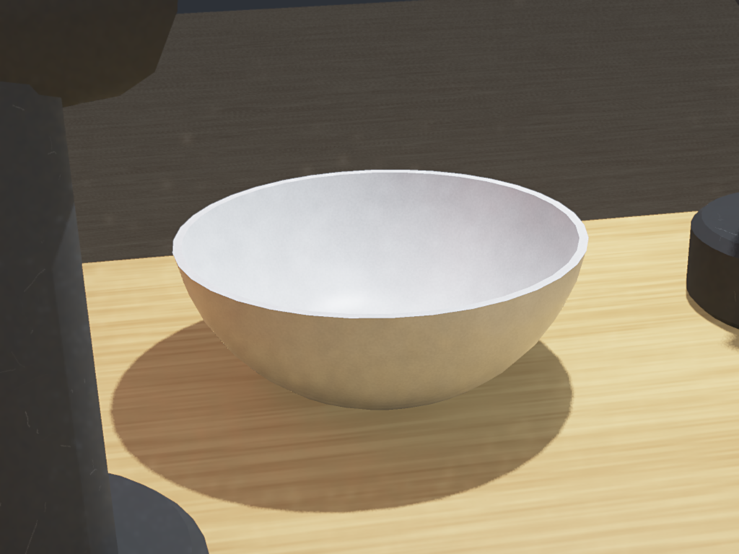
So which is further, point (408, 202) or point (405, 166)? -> Point (405, 166)
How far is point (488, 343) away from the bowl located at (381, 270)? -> 0.120 m
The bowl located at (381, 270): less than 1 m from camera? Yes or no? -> Yes
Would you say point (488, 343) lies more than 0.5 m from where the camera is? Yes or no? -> No
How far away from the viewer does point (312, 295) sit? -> 0.486 m
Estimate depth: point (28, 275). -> 0.238 m
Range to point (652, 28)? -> 4.031 m
